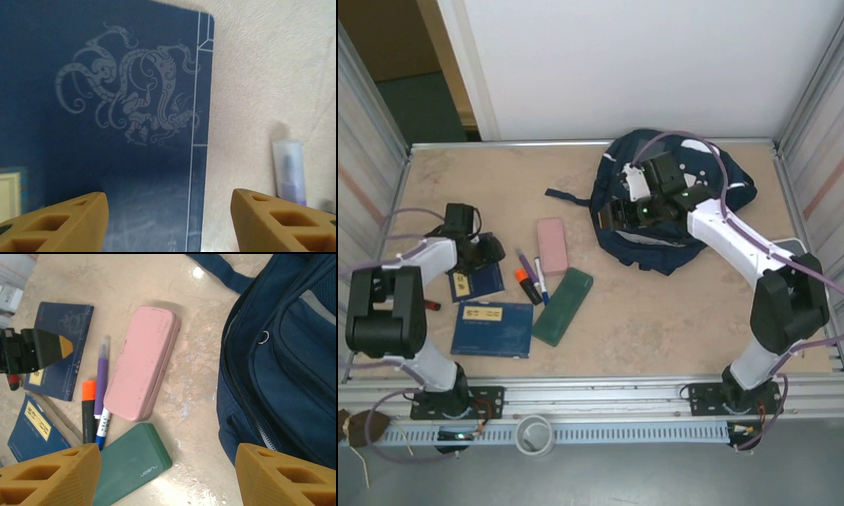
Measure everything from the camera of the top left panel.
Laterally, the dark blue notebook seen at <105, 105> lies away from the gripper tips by 0.03 m to the left.
